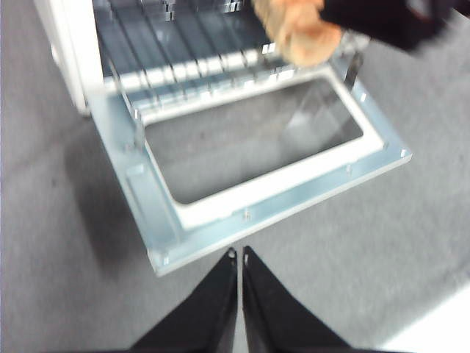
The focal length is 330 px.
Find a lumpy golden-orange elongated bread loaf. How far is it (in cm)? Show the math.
Pixel: (305, 40)
Edge pixels: (266, 33), (341, 33)
Size in pixels = 341 - 266 = 75 px
Physical size ~ 7.0 cm
Depth = focal length * physical size / size in pixels = 330 * 7.0 / 75 = 30.8 cm
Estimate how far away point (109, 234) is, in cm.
29.0
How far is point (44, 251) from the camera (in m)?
0.271
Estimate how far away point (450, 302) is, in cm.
34.9
